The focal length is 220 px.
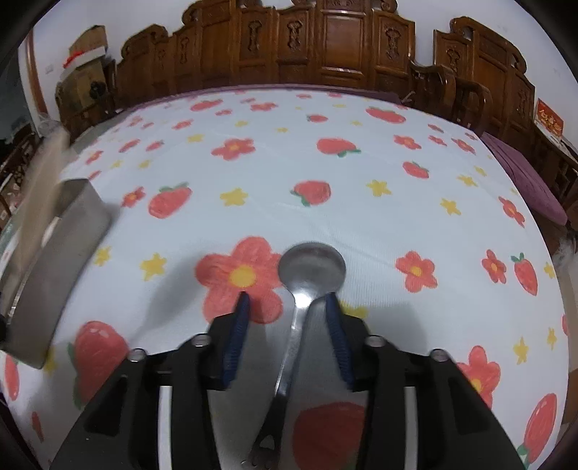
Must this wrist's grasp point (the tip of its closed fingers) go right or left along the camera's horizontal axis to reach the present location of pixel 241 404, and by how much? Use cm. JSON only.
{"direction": "left", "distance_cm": 2.6}

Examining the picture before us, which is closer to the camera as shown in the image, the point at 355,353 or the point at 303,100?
the point at 355,353

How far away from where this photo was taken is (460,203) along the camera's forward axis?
0.185 m

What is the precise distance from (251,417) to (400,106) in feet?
1.853

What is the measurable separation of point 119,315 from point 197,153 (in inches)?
8.50

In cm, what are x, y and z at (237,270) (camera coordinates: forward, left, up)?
(14.8, 3.4, -1.8)

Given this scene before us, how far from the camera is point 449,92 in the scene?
34.7cm

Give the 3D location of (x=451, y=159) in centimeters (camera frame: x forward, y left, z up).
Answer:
(24.3, -23.9, 12.3)

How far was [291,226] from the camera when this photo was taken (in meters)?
0.171

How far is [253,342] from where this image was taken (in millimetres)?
118

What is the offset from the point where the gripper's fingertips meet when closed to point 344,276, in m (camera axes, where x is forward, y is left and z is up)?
(0.009, -0.035, 0.016)

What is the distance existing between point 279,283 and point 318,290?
0.026 meters

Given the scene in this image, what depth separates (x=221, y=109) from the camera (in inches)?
14.57

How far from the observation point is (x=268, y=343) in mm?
118

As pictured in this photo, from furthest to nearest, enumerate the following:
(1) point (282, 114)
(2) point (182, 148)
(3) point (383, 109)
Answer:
(3) point (383, 109), (1) point (282, 114), (2) point (182, 148)

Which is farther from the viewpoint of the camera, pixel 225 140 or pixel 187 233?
pixel 225 140

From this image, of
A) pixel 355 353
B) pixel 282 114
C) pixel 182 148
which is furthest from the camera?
pixel 282 114

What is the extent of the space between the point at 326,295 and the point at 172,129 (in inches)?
15.54

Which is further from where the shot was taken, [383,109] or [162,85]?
[162,85]

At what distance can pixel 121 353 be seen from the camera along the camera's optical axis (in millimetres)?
108

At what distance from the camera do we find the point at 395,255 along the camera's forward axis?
15.0 cm

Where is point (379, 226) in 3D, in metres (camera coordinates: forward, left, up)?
(0.168, -0.073, 0.014)

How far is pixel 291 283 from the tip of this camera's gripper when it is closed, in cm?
1.4

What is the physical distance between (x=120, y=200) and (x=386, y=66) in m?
1.145

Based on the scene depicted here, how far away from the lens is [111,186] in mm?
235

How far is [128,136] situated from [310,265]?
501 mm

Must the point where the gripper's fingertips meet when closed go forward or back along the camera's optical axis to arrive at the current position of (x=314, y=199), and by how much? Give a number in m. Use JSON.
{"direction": "forward", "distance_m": 0.059}
